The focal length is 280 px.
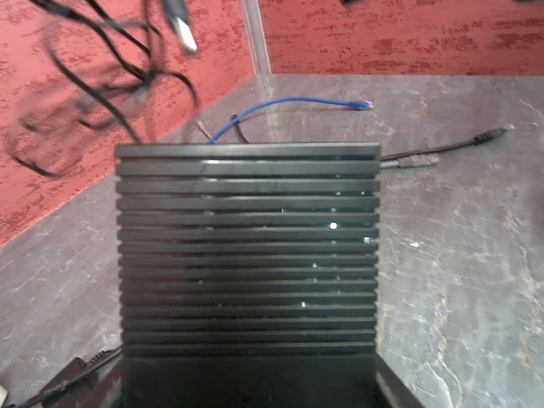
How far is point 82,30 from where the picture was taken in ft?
1.49

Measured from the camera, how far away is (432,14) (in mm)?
543

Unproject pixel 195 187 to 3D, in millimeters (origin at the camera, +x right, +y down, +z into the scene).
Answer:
(-19, -4, 69)

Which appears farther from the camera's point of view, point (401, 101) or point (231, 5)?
point (231, 5)

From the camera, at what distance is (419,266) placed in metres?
0.27

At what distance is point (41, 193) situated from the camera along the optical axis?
472mm

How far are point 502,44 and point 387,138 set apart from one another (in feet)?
0.99

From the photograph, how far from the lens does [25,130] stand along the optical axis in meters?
0.43

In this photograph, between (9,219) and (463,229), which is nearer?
(463,229)

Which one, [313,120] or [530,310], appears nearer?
[530,310]

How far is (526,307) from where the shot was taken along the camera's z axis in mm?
228

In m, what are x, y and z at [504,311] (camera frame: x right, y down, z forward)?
(0.171, 0.074, 0.228)

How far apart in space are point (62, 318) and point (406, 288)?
354 millimetres

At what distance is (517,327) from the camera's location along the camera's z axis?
0.22 metres

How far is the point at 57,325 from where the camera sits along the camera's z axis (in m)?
0.29

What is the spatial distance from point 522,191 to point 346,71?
0.49 m

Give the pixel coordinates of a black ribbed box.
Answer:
(246, 245)

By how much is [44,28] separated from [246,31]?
484 mm
